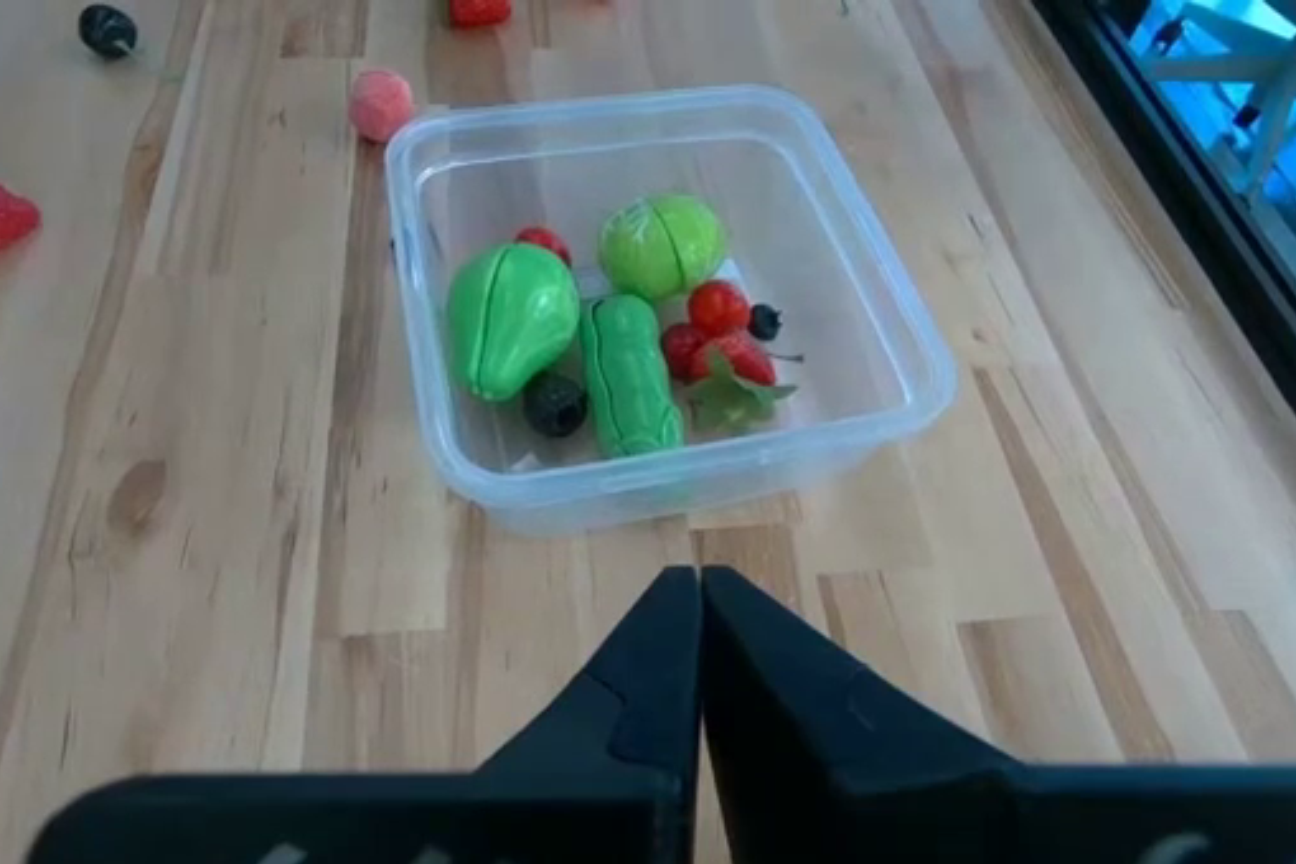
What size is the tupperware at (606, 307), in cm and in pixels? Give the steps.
True span: about 17.4 cm
Edges: (401, 332), (906, 272)
Span in pixels = sqrt((906 - 401)^2 + (332 - 272)^2) = 509 px
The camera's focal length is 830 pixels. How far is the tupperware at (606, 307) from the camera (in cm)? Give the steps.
Distance = focal length * true span / span in pixels = 830 * 17.4 / 509 = 28.4 cm
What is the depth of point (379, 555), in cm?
29.3
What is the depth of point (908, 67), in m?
0.476
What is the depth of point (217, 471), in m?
0.303
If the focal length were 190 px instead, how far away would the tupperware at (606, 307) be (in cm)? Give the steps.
Distance = focal length * true span / span in pixels = 190 * 17.4 / 509 = 6.5 cm
